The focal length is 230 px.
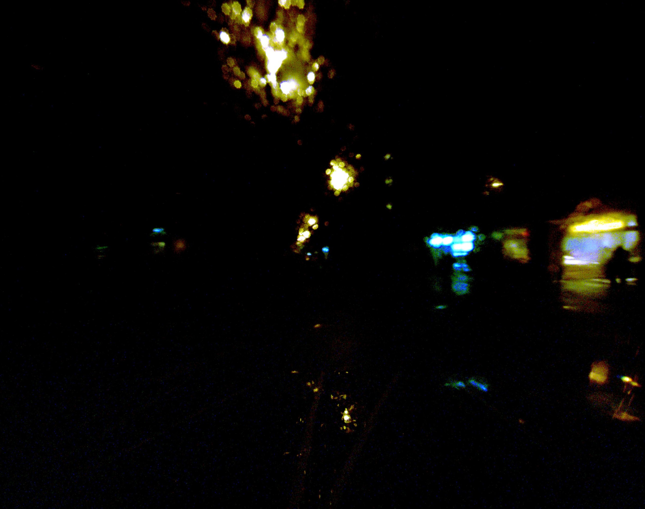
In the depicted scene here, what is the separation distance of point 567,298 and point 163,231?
2145cm

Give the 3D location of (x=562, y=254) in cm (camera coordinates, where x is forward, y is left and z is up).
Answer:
(1127, -1189, 12)

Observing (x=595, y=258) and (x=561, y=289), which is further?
(x=595, y=258)

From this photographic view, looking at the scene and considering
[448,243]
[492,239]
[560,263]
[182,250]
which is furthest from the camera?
[448,243]

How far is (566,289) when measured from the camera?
9755mm

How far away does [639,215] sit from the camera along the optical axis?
8311 millimetres

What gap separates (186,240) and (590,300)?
68.5ft

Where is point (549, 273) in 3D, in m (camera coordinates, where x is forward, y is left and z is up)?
(11.27, -11.23, -0.82)

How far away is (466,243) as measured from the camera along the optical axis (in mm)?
16814

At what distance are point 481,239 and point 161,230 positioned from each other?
21.7m

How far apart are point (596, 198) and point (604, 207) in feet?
1.64

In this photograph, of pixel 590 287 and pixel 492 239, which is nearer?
pixel 590 287

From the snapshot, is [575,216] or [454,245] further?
[454,245]

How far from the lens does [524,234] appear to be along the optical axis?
486 inches

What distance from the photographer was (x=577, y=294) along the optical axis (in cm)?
877

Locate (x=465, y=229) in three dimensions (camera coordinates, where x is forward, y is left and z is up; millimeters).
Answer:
(16797, -10537, 2077)

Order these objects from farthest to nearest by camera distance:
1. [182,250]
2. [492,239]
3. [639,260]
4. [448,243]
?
[448,243] → [182,250] → [492,239] → [639,260]

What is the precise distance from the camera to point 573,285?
34.5 ft

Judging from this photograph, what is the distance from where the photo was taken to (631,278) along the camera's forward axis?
8433 millimetres

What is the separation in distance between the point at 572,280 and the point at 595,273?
193 centimetres

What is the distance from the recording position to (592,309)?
22.0 ft

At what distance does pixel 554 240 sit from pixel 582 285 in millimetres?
2298

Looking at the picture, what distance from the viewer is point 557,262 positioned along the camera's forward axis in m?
11.2
